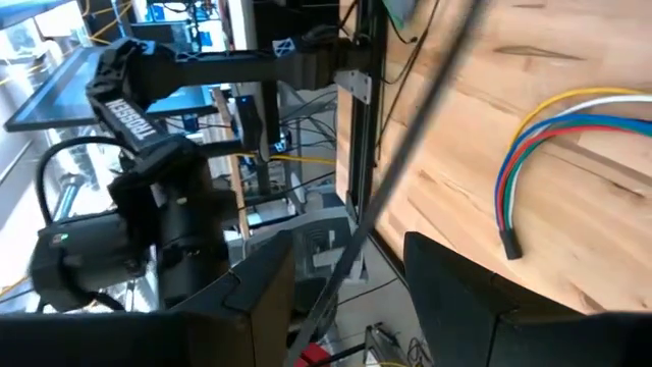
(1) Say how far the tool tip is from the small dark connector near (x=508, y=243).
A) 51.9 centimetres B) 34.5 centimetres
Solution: B
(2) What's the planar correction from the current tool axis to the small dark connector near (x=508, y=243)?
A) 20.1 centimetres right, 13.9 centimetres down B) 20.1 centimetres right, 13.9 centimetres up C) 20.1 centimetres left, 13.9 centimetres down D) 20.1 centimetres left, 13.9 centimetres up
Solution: A
